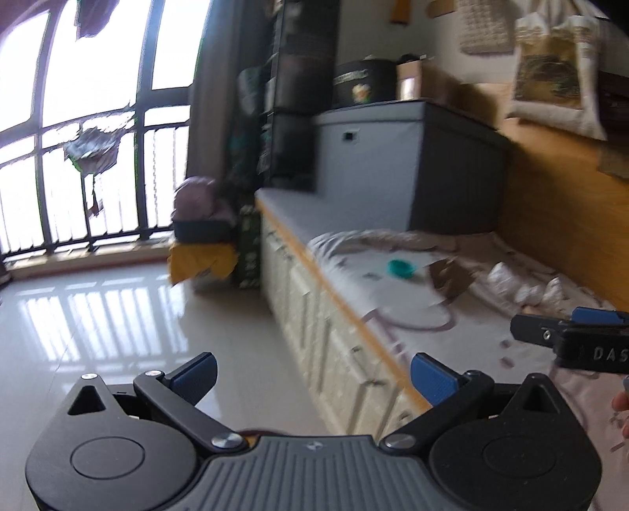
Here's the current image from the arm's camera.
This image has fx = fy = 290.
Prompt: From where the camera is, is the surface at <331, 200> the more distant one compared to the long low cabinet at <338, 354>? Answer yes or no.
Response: Yes.

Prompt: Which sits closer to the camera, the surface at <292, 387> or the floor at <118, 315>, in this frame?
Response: The surface at <292, 387>.

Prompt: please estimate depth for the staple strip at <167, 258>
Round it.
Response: Not found.

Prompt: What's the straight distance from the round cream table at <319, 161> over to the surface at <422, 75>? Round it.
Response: No round cream table in view.

